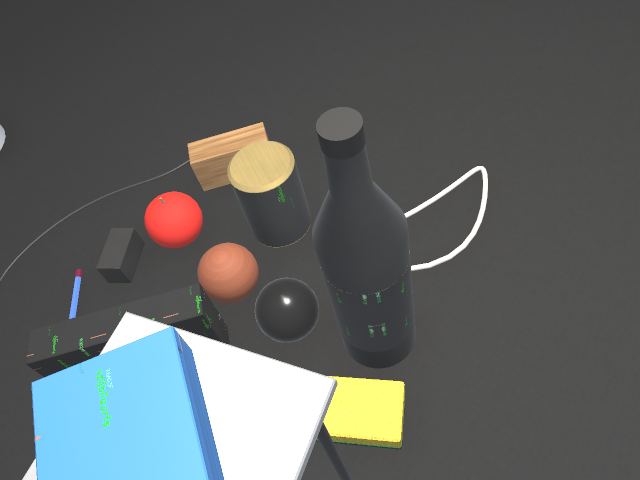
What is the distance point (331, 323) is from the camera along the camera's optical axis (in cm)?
63.0

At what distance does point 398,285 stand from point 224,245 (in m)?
0.230

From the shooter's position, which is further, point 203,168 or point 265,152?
point 203,168

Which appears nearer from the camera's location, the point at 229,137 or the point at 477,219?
the point at 477,219

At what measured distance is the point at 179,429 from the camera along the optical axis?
0.242 metres

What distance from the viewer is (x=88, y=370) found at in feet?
0.870

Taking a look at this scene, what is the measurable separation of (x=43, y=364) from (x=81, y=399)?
1.128 ft

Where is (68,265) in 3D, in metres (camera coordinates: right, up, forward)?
(-0.314, -0.032, 0.737)

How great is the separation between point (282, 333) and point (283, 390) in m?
0.311

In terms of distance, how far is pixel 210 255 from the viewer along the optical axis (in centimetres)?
62.7

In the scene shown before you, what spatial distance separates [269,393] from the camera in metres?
0.275

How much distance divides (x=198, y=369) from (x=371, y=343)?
0.281 metres

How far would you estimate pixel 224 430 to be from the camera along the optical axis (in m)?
0.268

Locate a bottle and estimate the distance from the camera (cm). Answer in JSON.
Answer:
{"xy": [363, 248], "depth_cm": 43.2}

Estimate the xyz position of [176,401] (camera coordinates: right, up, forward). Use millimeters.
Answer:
(-61, -68, 250)

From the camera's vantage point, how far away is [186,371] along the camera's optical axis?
0.866 ft

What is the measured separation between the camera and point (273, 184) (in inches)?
24.08
